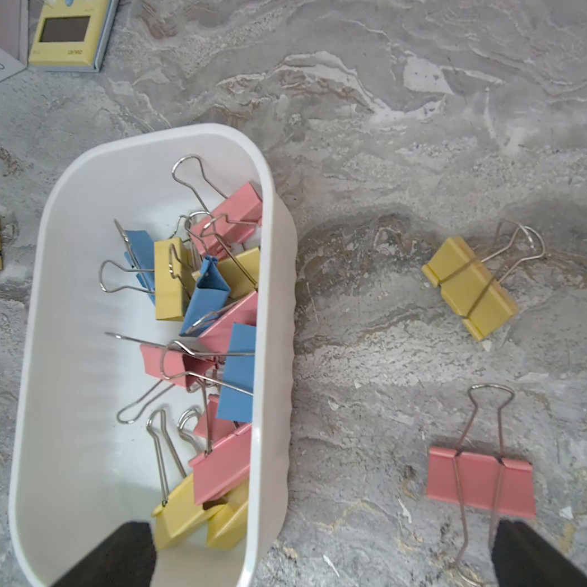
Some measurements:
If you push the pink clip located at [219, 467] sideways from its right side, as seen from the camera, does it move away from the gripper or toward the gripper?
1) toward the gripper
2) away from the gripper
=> 2
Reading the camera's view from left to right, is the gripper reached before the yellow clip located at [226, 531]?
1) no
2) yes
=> 1
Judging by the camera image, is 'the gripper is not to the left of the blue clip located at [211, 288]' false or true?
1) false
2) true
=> 2
